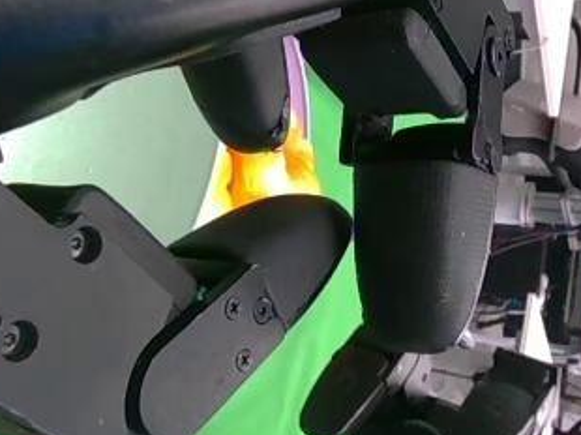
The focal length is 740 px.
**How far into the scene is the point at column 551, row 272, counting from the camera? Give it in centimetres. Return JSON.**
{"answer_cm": 353.6}

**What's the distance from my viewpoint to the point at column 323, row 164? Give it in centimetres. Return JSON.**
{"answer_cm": 60.3}

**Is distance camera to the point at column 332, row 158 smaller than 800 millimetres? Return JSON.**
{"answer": true}

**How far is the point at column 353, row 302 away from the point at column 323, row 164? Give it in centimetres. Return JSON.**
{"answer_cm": 15.7}

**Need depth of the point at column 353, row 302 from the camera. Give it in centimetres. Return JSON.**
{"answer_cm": 69.5}

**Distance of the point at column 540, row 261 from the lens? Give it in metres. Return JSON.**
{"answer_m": 3.327}

